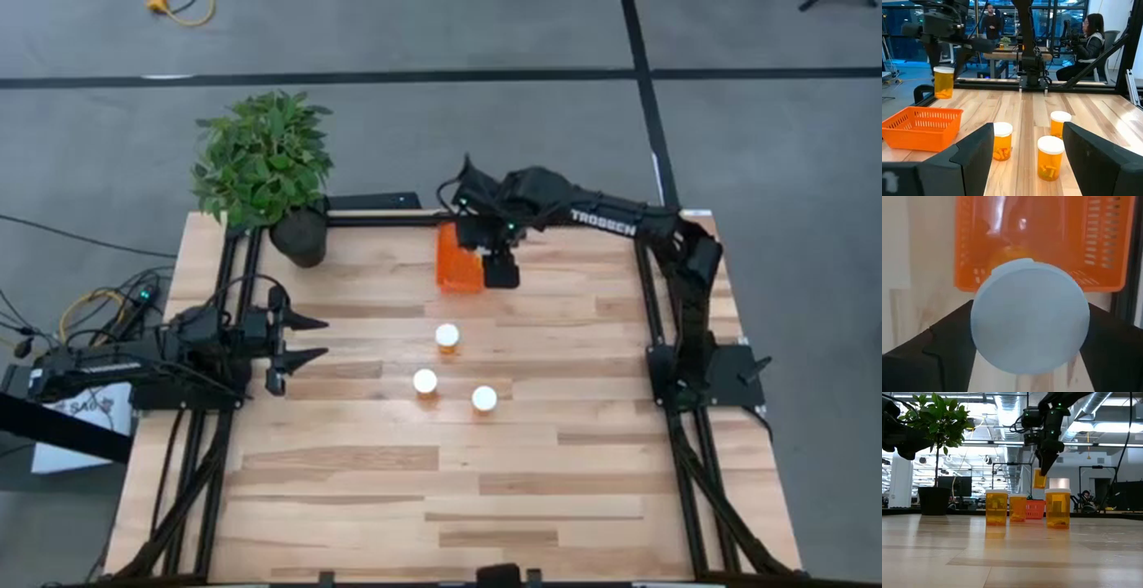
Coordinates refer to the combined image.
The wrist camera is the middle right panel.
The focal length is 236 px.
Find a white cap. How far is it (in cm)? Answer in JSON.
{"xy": [1030, 316], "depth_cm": 9.9}
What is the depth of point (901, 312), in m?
0.235
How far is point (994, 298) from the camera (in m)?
0.096
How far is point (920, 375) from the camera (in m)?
0.049
